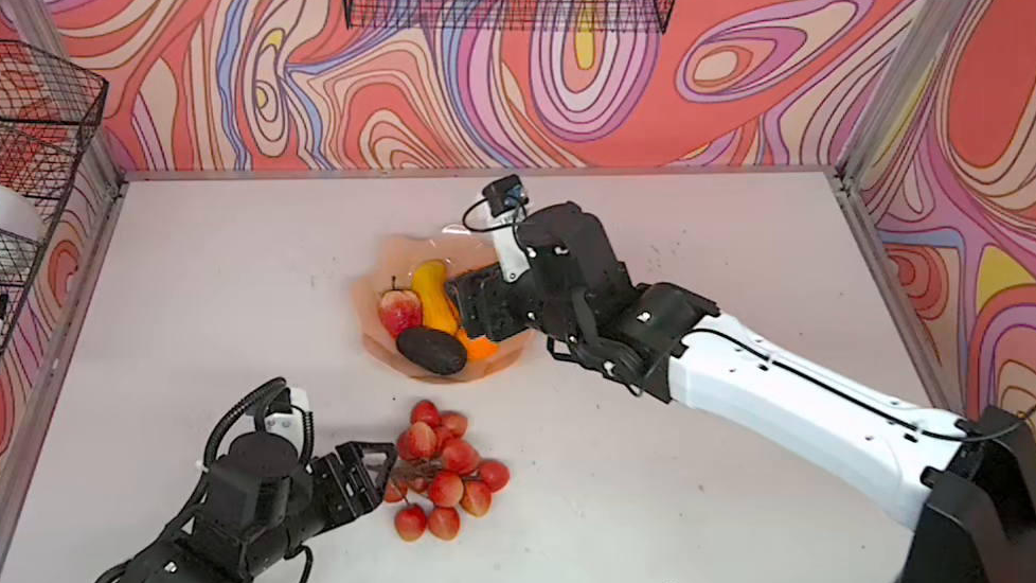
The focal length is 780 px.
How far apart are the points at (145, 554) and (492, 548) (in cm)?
40.3
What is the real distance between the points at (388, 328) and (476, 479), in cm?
22.9
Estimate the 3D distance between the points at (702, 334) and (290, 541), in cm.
39.4
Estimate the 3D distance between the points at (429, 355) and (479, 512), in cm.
19.5
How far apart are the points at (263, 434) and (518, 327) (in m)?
0.25
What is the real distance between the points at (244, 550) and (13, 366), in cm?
56.8
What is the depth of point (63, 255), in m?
1.14
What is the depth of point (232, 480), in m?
0.60
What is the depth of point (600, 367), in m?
0.61
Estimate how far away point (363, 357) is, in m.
0.96
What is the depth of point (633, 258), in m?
1.13
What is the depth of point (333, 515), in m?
0.72
